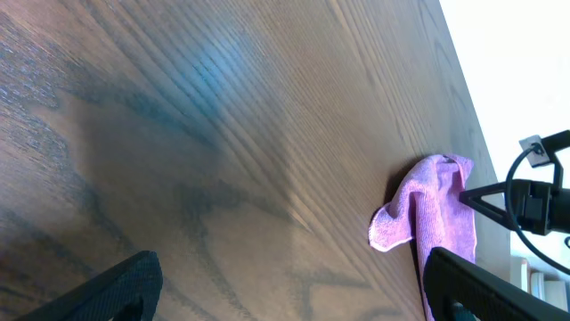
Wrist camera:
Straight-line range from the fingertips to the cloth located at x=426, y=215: 291 mm.
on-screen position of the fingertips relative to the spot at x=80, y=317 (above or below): Above.
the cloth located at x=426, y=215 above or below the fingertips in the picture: Above.
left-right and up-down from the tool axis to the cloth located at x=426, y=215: Right by 162 mm / down by 132 mm.
